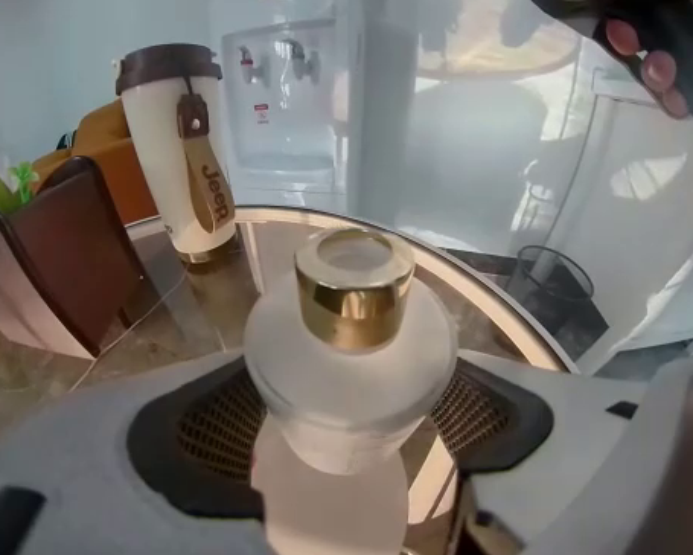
Locate the white tumbler and estimate the distance from the camera (centimetres).
(185, 171), 14.0 centimetres

Can you see a gold cap? Write 1 for yes and 0 for no.
1

From this vantage point, how far off is the point at (390, 208)?
Roughly 78.8 centimetres

